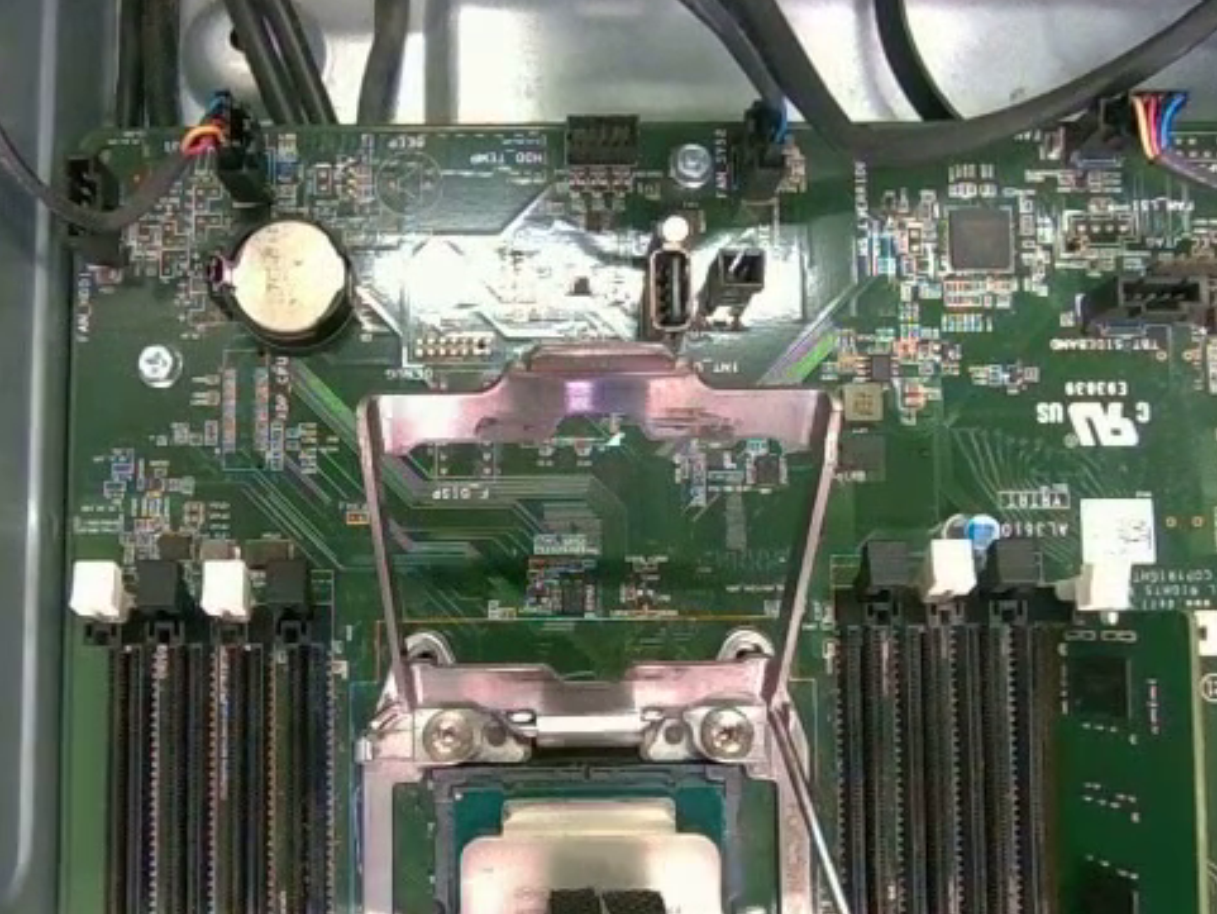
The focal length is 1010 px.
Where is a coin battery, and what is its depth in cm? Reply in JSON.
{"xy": [289, 277], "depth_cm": 17.2}
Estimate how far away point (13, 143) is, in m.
0.163
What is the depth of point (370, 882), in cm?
16.9
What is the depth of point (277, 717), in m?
0.170
